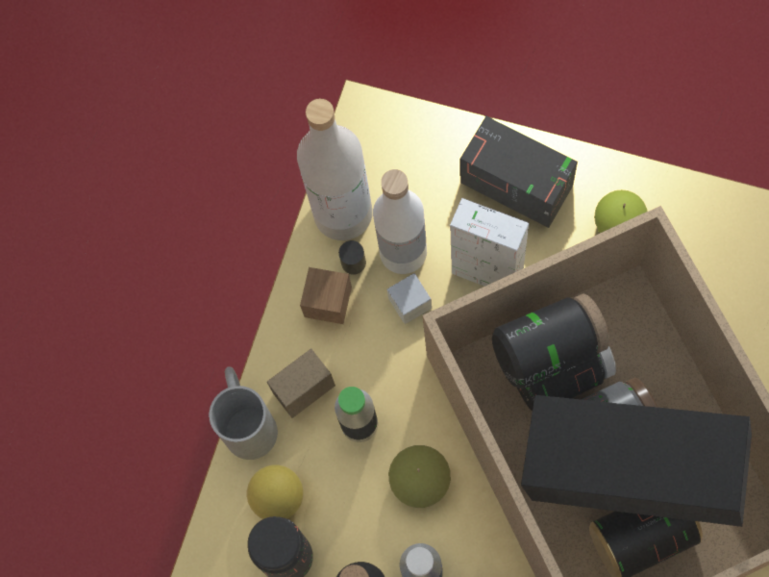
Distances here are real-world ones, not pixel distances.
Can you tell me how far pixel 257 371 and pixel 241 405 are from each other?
5.7 centimetres

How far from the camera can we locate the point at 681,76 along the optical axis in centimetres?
251.9

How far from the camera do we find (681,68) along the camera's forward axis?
99.35 inches

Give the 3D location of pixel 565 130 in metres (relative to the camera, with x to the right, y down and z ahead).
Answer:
(0.321, -0.280, 2.499)

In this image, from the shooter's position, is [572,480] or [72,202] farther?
[72,202]

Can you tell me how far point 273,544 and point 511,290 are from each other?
39.1 cm

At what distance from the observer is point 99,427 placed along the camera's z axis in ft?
7.80

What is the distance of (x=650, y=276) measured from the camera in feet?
5.70

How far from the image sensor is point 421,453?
164.1 centimetres

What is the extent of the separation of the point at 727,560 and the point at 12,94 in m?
1.58

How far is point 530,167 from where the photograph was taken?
67.99 inches

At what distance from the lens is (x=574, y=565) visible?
1649 millimetres

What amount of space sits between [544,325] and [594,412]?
0.11 meters

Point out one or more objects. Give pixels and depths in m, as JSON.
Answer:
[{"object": "jar", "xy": [280, 548], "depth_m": 1.551}]

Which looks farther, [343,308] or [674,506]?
[343,308]

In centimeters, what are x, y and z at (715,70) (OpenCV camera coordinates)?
(59.1, -38.8, 251.9)

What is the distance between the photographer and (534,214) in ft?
5.80
